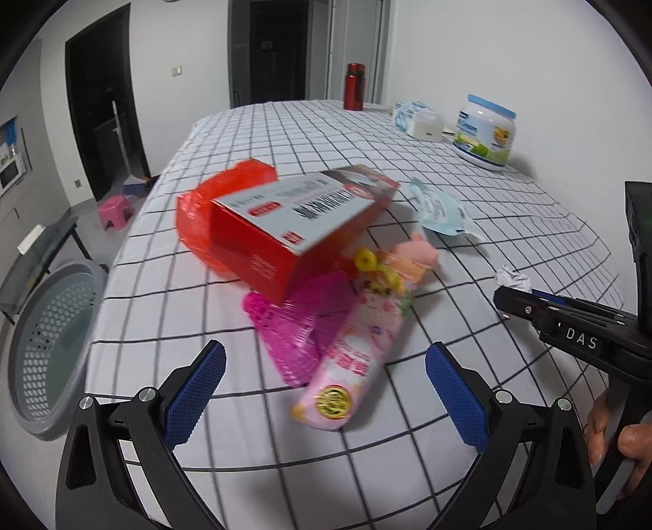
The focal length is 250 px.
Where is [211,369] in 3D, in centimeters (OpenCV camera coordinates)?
(-4.8, 4.0, 9.0)

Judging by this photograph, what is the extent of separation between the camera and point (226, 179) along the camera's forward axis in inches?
6.27

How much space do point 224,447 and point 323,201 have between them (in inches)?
6.11

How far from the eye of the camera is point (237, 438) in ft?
0.368

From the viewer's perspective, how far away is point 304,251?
0.329 ft

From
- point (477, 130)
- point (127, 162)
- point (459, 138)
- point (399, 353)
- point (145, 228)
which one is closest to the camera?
point (399, 353)

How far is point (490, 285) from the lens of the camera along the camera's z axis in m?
0.201

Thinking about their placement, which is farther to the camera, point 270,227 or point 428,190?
point 428,190

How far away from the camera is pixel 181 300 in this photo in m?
0.175

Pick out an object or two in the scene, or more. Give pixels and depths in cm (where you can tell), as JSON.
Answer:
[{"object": "red plastic bag", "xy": [204, 212]}, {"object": "pink snack packet", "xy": [358, 359], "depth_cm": 13.0}, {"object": "red toothpaste box", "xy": [302, 220], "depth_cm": 11.6}, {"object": "grey perforated basket", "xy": [45, 347]}]

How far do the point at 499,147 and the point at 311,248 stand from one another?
0.535 m

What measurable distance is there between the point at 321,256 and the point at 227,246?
0.153 ft

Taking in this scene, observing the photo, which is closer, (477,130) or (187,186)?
(187,186)

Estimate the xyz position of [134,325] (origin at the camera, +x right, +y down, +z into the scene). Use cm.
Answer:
(-15.4, 4.2, 15.3)

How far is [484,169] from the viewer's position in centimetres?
44.2

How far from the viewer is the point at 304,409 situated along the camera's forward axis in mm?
118

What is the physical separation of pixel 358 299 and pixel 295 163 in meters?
0.286

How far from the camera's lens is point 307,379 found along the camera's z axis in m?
0.136
